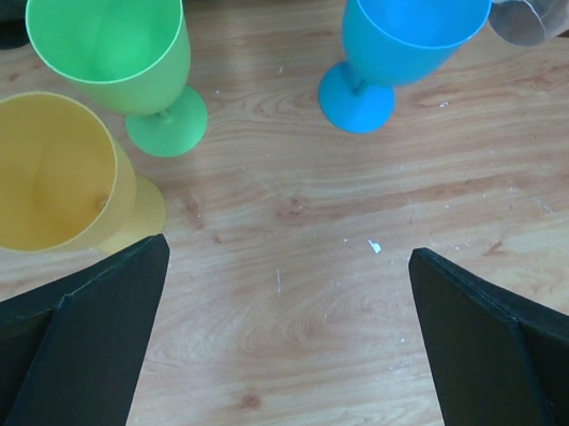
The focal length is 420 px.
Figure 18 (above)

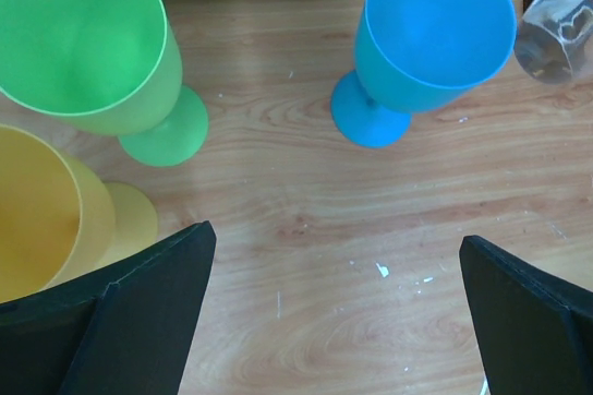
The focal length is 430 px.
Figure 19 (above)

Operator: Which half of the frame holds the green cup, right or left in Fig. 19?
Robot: left
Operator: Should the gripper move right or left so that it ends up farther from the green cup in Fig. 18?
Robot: right
